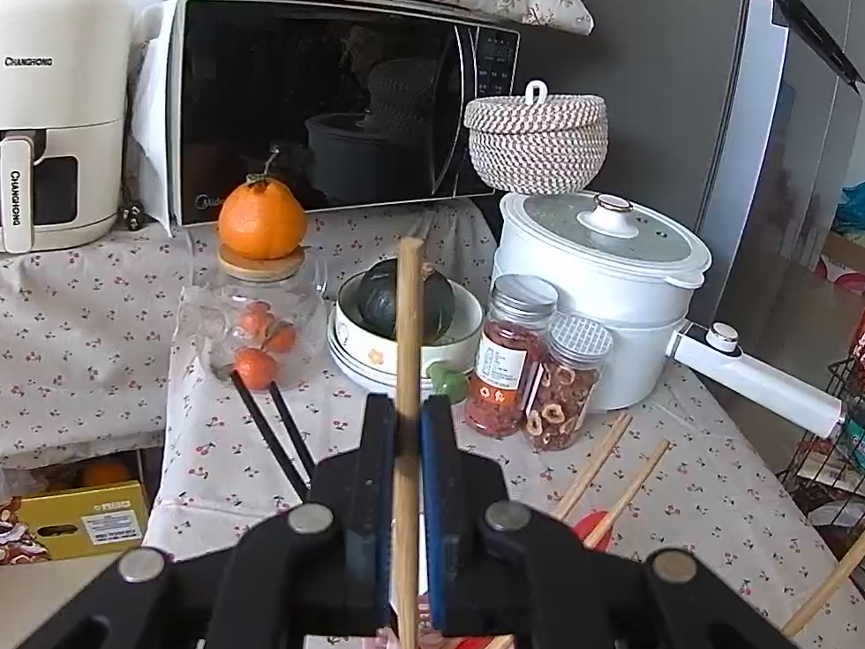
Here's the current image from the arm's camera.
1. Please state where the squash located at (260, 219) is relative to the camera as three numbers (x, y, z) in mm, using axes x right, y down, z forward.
(-126, -48, 459)
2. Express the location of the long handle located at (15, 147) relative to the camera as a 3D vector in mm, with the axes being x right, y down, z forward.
(-367, -119, 404)
